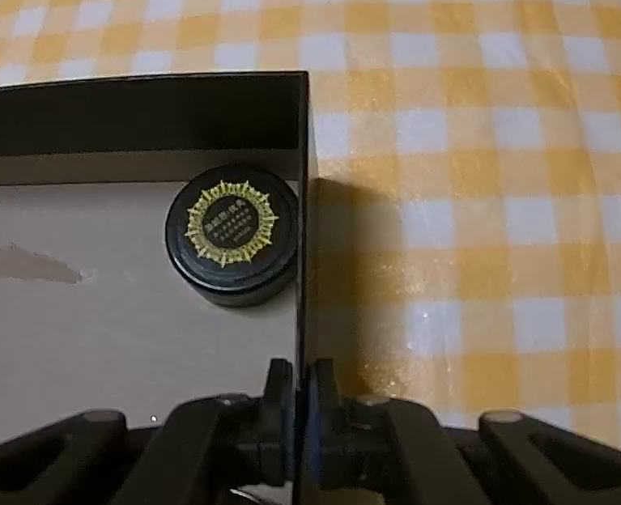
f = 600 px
How far is the round black jar from where the picture was taken (m)? Answer in JSON. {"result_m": 0.175}
Checking: how far is the shallow black box at column 66, row 103 from my camera right now (m)? Answer in JSON. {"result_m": 0.161}
Is a yellow-and-white checked cloth visible? Answer in JSON. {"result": true}
Is the camera more than 0.1 m away from the spot at column 527, row 184? Answer in JSON. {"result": true}
